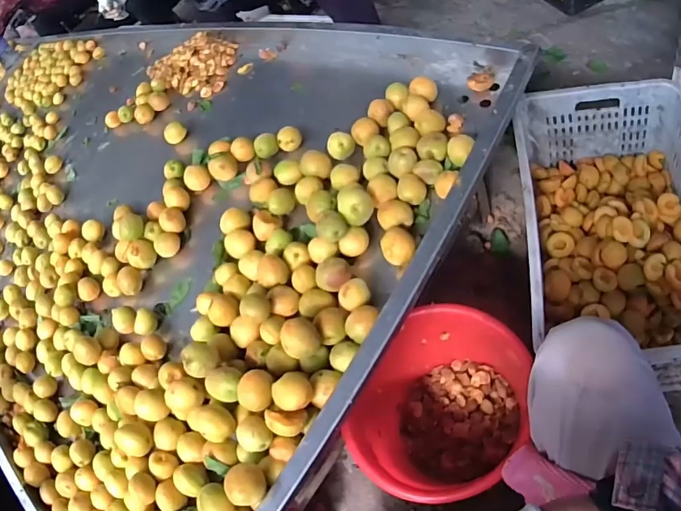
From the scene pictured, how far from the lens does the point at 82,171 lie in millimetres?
1102

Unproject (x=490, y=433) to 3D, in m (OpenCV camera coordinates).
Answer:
(0.263, 0.311, 0.804)

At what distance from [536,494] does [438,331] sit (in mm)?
330

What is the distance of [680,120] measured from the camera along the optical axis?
0.766 m

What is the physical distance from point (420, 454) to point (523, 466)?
322 mm

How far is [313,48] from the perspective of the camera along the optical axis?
96.9cm

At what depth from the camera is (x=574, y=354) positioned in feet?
1.544

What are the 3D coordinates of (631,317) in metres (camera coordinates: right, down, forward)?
(0.495, 0.109, 0.738)

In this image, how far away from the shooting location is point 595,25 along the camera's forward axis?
1.232 m

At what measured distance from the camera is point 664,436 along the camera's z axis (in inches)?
16.15

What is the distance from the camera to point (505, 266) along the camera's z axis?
102.8 centimetres

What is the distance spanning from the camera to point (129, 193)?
3.191ft

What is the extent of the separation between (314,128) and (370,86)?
13.5 centimetres

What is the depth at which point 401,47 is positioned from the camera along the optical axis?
0.856 meters

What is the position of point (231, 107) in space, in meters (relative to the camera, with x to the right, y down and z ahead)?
(-0.224, -0.306, 0.981)

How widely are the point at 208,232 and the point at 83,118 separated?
73.4 centimetres
